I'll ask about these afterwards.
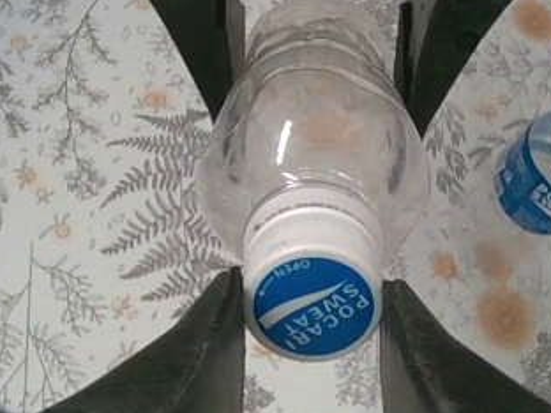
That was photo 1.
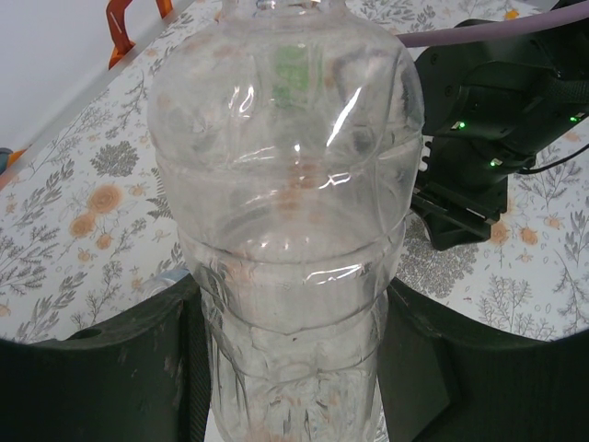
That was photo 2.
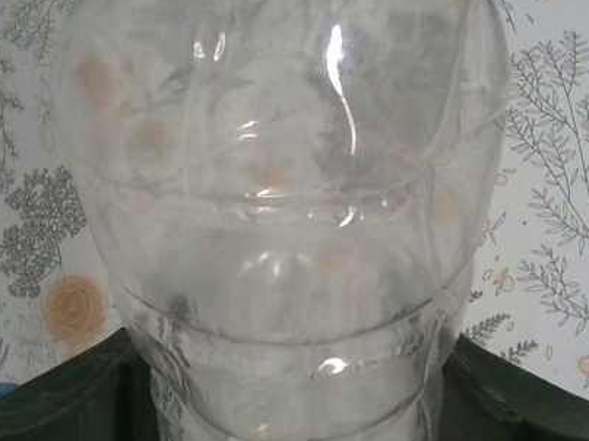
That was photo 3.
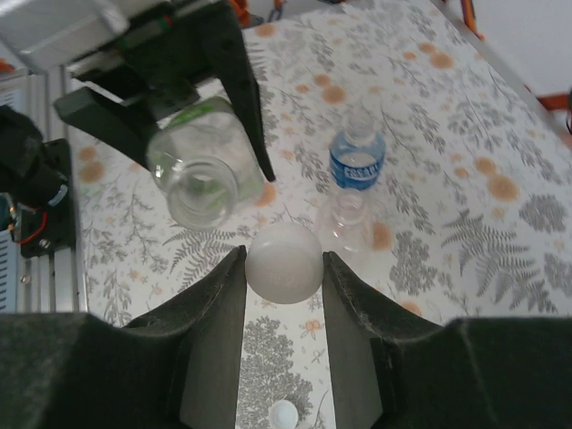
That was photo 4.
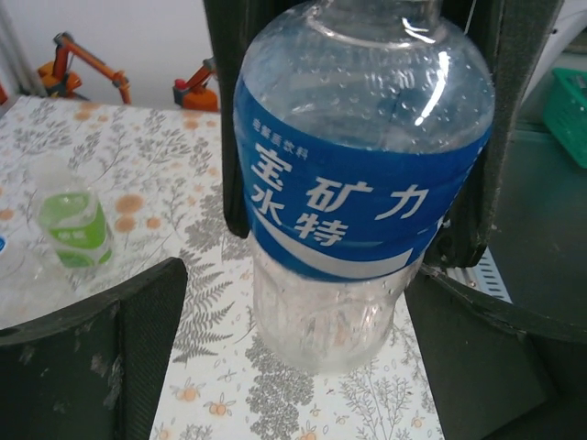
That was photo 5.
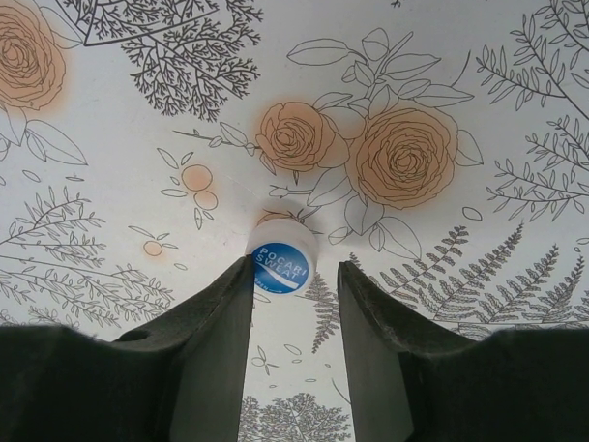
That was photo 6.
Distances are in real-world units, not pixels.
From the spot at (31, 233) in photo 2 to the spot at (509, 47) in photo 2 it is 20.1 in.
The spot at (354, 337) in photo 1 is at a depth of 5.6 in.
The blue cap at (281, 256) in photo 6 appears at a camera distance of 5.7 in.
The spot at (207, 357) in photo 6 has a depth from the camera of 2.9 in.
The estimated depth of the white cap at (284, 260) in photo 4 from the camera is 5.3 in.
